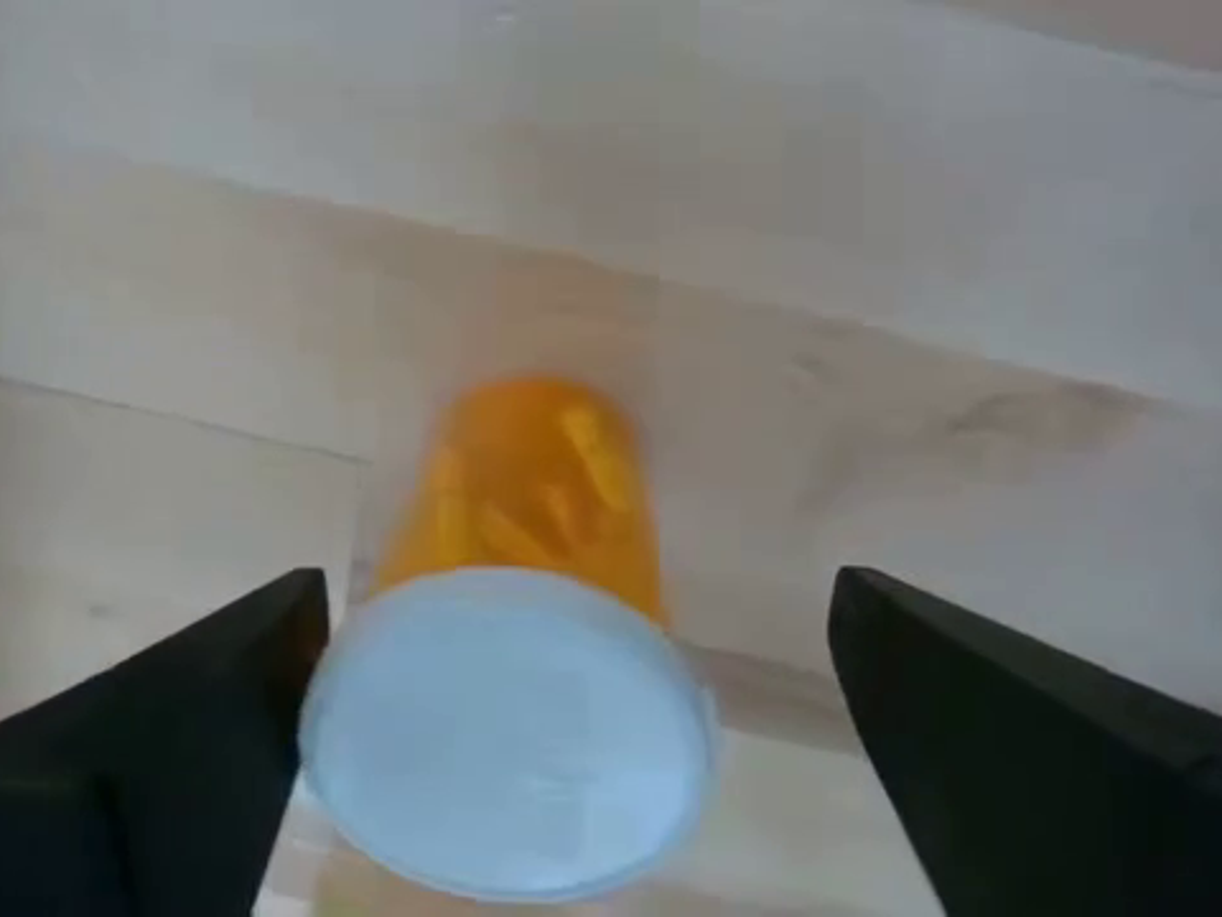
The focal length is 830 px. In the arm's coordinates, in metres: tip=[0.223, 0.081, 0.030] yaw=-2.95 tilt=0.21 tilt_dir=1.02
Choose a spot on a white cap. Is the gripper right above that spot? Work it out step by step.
White cap: at (510, 734)
Where the gripper would land: (582, 602)
Error right in the image ≈ -0.006 m
Error up in the image ≈ 0.005 m (measured parallel to the ground, though from here the point appears below the landing spot)
Image right, in the arm's axes = (cos(yaw), sin(yaw)) = (cos(-2.95), sin(-2.95)) = (-0.982, -0.190)
Image up, in the arm's axes = (-sin(yaw), cos(yaw)) = (0.190, -0.982)
Move = error right × image right + error up × image up = -0.006 × (-0.982, -0.190) + 0.005 × (0.190, -0.982) = (0.007, -0.004) m
Target = tip + move = (0.223, 0.081) + (0.007, -0.004) = (0.230, 0.077) m
Length of the move = √(0.007² + (-0.004)²) = 0.008 m
Lined up (within 0.02 m)? 0.008 < 0.02, so yes
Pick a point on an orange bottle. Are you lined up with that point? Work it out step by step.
Orange bottle: at (523, 513)
Where the gripper would land: (582, 602)
Error right in the image ≈ -0.009 m
Error up in the image ≈ 0.014 m
Image right, in the arm's axes = (cos(yaw), sin(yaw)) = (cos(-2.95), sin(-2.95)) = (-0.982, -0.190)
Image up, in the arm's axes = (-sin(yaw), cos(yaw)) = (0.190, -0.982)
Move = error right × image right + error up × image up = -0.009 × (-0.982, -0.190) + 0.014 × (0.190, -0.982) = (0.011, -0.012) m
Target = tip + move = (0.223, 0.081) + (0.011, -0.012) = (0.234, 0.069) m
Length of the move = √(0.011² + (-0.012)²) = 0.016 m
Lined up (within 0.02 m)? 0.016 < 0.02, so yes
